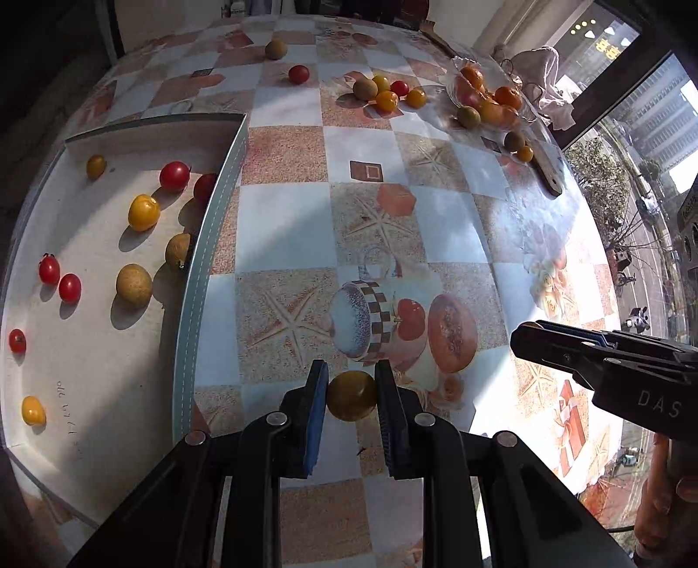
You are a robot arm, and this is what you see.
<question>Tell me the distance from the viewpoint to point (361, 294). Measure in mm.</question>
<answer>168 mm</answer>
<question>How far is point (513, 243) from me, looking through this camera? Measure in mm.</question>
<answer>209 mm</answer>
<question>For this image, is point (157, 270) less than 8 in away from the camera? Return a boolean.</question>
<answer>True</answer>
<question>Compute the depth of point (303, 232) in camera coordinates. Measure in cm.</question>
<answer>17.0 cm</answer>
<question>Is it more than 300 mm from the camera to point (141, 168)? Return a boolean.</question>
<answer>False</answer>
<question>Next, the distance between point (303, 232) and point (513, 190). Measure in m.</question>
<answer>0.223 m</answer>
